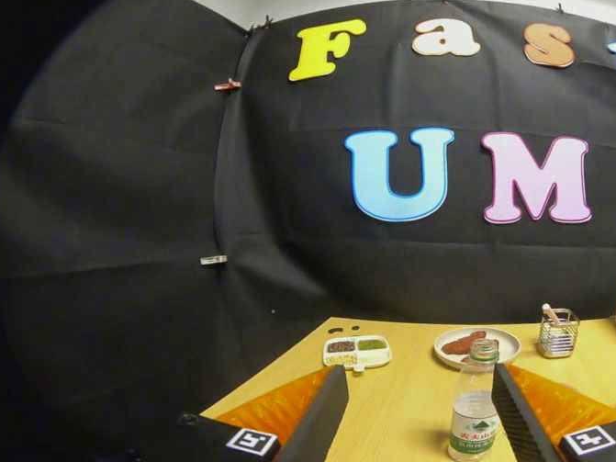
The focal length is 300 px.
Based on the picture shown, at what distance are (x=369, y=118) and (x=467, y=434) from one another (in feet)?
2.98

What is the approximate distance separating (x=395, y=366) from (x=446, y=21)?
1249 millimetres

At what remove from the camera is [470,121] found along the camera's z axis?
730mm

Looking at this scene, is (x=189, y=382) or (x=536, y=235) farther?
(x=189, y=382)

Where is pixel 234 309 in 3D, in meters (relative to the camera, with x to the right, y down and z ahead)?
(-0.282, 0.304, 1.035)

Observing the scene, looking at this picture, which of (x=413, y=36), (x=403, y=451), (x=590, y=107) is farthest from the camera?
(x=413, y=36)

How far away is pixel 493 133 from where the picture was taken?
2.299 ft

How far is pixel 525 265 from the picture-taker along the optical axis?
2.202ft

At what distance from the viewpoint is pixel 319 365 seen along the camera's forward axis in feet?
1.95

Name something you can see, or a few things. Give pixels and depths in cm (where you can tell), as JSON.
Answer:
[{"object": "divided white tray", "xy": [356, 351], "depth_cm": 62.3}, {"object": "round plate", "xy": [506, 343], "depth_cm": 53.4}, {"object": "wire holder", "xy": [558, 333]}, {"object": "clear plastic bottle", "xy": [475, 403]}]

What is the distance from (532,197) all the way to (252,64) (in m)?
1.17

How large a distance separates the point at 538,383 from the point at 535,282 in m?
0.79

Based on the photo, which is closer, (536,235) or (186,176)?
(536,235)

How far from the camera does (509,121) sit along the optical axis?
2.238ft

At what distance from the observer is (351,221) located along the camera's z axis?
87.4cm

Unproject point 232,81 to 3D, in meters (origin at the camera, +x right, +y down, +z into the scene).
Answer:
(-0.363, -0.656, 1.040)

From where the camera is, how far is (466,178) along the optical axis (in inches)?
29.01

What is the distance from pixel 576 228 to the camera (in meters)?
0.60
